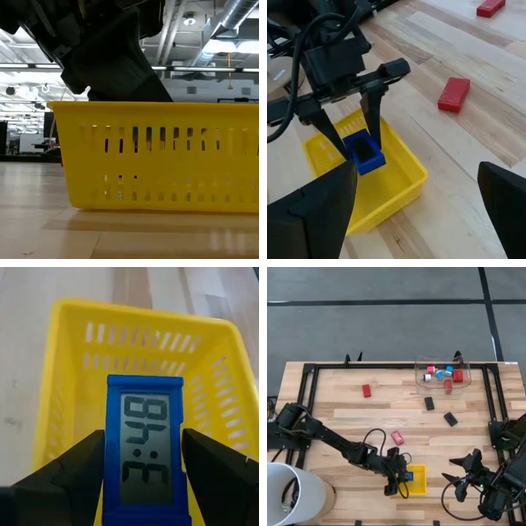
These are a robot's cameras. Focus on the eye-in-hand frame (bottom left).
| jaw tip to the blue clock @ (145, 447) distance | 1.4 centimeters |
